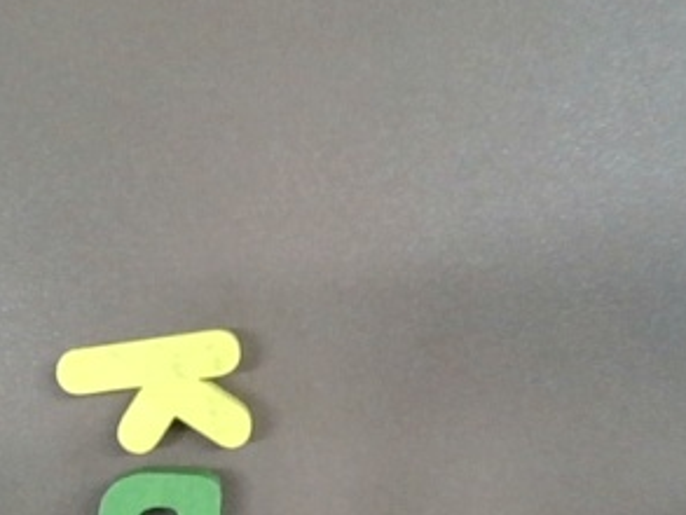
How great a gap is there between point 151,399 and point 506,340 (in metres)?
0.07

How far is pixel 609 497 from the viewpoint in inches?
6.88

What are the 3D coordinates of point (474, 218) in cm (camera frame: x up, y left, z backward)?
(0.7, -2.4, -17.6)

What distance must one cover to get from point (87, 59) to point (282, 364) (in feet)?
0.22

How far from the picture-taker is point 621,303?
0.583 ft

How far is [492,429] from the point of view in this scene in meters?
0.17

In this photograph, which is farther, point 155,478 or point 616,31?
point 616,31

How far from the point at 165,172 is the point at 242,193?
0.049 feet

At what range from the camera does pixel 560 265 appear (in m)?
0.18

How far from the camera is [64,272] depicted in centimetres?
16.8

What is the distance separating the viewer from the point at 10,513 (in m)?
0.16

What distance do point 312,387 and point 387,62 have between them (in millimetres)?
63

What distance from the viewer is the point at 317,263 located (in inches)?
6.81

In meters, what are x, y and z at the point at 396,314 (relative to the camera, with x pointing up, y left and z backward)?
(-0.011, -0.010, -0.174)

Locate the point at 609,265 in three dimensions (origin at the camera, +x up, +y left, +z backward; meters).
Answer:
(-0.002, -0.050, -0.178)

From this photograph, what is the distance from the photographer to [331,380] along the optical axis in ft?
0.56

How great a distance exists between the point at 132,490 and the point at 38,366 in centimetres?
3.0

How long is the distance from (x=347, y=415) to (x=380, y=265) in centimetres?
2.9

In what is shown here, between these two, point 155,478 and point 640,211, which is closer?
point 155,478

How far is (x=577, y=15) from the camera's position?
0.18 meters
